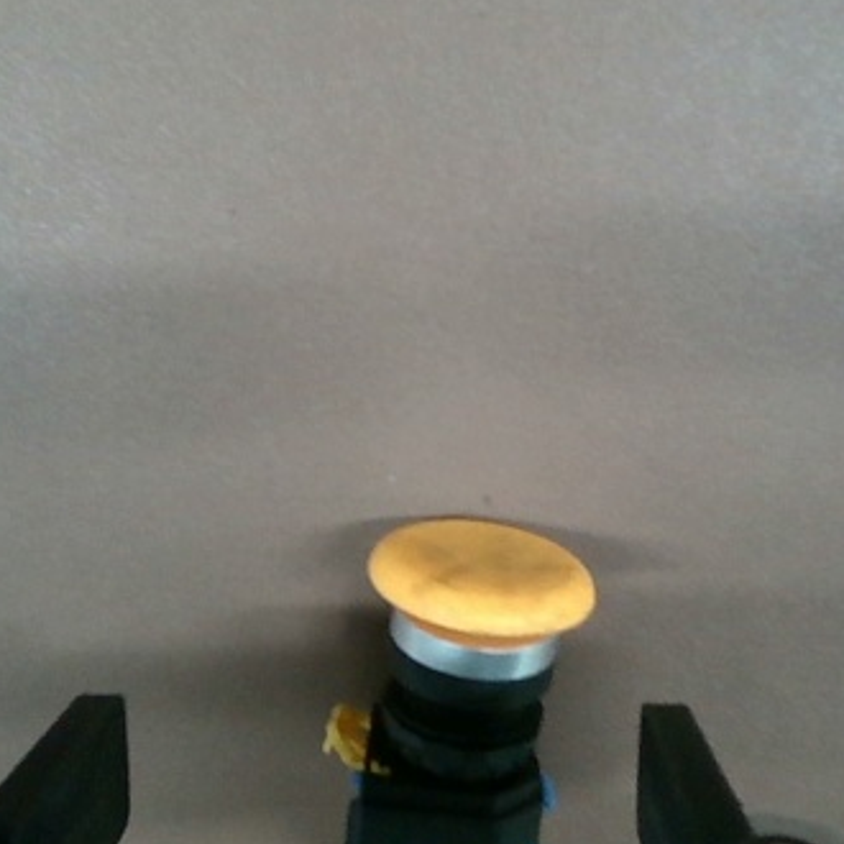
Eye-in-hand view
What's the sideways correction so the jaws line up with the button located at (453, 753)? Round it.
0.01 metres to the right.
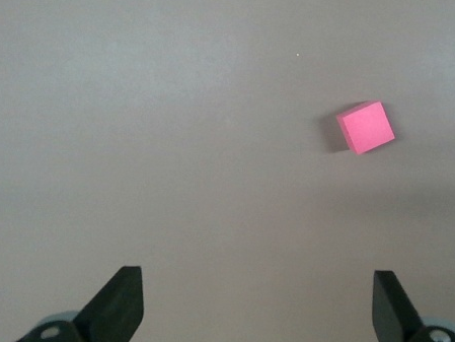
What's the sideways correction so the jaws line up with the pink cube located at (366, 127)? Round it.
0.13 metres to the right.
